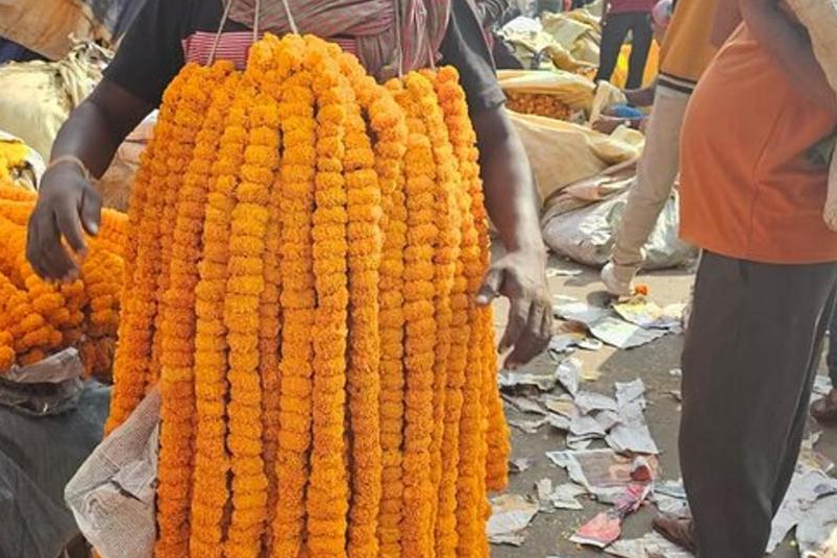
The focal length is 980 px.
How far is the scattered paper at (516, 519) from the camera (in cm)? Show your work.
Endpoints: (513, 493), (513, 545)
Real size ≈ 17.1 cm
Size in pixels = 545 - 493 = 52 px
Depth = focal length × real size / size in pixels = 980 × 17.1 / 52 = 322.3 cm
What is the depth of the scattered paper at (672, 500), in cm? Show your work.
Endpoints: (651, 498), (686, 498)
Real size ≈ 11.8 cm
Size in pixels = 686 - 651 = 35 px
Depth = focal length × real size / size in pixels = 980 × 11.8 / 35 = 330.4 cm
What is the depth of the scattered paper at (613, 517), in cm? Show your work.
Endpoints: (583, 545), (652, 484)
Real size ≈ 29.8 cm
Size in pixels = √((652 - 583)² + (545 - 484)²) = 92 px
Depth = focal length × real size / size in pixels = 980 × 29.8 / 92 = 317.4 cm
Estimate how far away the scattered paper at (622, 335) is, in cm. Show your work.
Endpoints: (587, 322), (654, 340)
Real size ≈ 32.7 cm
Size in pixels = √((654 - 587)² + (340 - 322)²) = 69 px
Depth = focal length × real size / size in pixels = 980 × 32.7 / 69 = 464.4 cm
